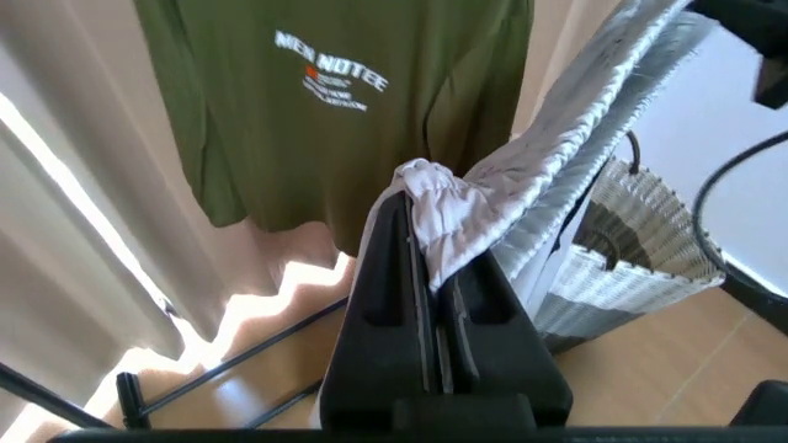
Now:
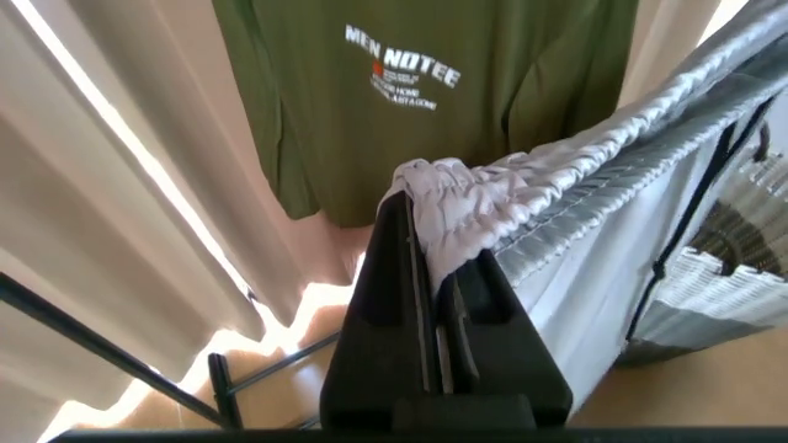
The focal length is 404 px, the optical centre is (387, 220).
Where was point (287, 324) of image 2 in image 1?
[210, 338]
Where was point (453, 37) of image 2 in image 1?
[379, 53]
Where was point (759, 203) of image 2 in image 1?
[634, 209]
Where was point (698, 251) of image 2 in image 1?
[588, 250]
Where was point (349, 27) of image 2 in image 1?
[279, 33]
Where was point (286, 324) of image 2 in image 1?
[208, 338]
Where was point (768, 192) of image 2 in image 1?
[641, 200]
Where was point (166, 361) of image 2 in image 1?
[69, 384]
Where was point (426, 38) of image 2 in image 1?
[357, 48]
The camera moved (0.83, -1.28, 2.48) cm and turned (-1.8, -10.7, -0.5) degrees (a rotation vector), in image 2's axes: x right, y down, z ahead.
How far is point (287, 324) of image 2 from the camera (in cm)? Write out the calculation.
Same point in image 1: (210, 338)
Lens distortion: small
With the camera's turn undone = (210, 338) rotated by (1.8, 10.7, 0.5) degrees = (294, 317)
Shift in x = 294 − 287 = 7 px, too small to triangulate
Estimated depth ≈ 103.0 cm
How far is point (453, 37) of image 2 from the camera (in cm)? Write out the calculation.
Same point in image 1: (379, 53)
Lens distortion: small
With the camera's turn undone = (379, 53) rotated by (1.8, 10.7, 0.5) degrees = (457, 36)
Shift in x = 457 − 453 = 4 px, too small to triangulate
Estimated depth ≈ 39.3 cm
